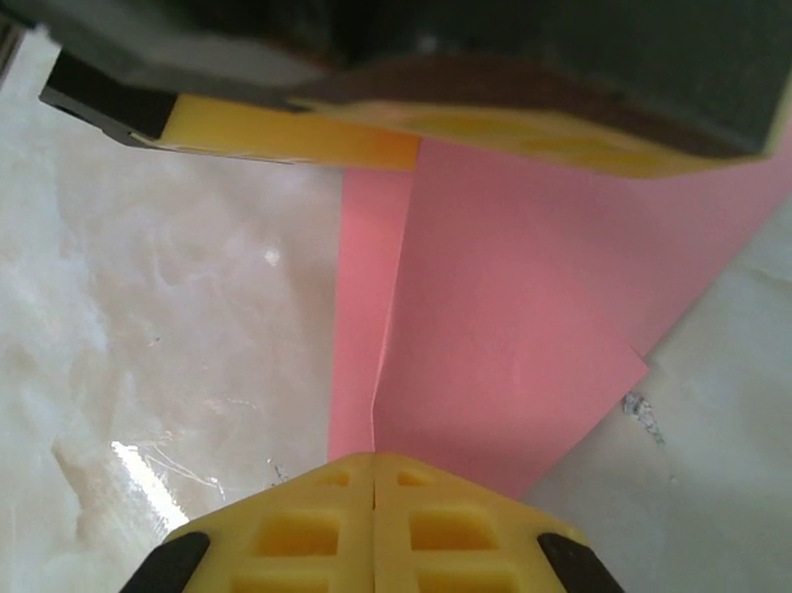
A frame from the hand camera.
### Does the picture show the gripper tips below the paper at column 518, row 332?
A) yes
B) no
A) yes

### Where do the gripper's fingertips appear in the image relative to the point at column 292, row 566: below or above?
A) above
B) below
A) above

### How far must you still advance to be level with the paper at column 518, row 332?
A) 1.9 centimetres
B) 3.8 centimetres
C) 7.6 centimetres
B) 3.8 centimetres

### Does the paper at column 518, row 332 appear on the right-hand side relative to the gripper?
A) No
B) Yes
B) Yes

